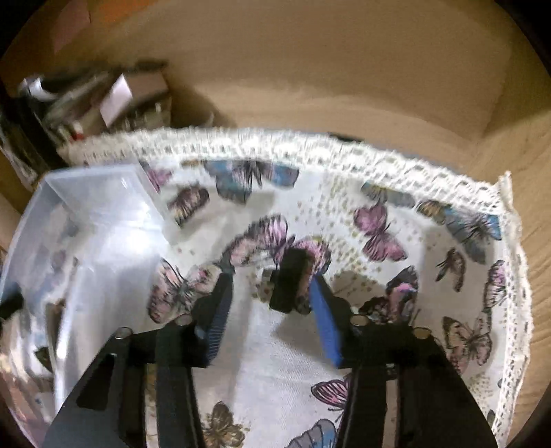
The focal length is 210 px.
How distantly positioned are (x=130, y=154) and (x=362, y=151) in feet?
0.827

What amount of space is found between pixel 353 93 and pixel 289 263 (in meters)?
0.198

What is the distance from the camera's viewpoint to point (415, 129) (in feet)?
0.641

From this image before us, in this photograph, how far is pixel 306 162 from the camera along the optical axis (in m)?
0.188

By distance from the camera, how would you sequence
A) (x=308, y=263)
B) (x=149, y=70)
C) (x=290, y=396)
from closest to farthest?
(x=290, y=396)
(x=308, y=263)
(x=149, y=70)

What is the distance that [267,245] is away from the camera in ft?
0.507

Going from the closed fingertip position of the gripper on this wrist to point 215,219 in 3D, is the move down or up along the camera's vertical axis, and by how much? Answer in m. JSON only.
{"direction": "up", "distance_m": 0.044}

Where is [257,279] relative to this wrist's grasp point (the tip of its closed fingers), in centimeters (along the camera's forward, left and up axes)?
(1.2, 0.9, 0.2)

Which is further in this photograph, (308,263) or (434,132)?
(434,132)

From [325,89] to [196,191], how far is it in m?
0.180

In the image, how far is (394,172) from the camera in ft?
0.555

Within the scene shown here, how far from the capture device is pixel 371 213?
0.161 meters

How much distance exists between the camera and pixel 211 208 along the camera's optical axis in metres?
0.175

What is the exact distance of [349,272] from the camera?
0.139m

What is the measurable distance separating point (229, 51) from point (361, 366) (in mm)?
286

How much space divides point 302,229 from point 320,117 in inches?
6.19

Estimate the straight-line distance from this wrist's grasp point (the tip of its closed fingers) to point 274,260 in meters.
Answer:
0.024

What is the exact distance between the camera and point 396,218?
15.7 centimetres

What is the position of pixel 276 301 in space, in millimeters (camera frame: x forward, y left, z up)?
(133, -4, -48)

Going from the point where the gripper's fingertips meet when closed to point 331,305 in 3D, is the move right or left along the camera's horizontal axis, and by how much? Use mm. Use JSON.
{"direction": "right", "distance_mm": 26}

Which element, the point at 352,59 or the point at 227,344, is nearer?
the point at 227,344

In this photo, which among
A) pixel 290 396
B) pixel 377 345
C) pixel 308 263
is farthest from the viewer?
pixel 308 263

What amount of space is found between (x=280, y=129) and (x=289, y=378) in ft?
0.873

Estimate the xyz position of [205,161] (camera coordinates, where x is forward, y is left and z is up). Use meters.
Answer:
(0.195, 0.063, 0.066)

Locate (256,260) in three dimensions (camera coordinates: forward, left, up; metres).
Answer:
(0.149, 0.010, -0.023)

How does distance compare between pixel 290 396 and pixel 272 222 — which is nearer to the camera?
pixel 290 396

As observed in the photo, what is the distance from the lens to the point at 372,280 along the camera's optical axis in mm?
134
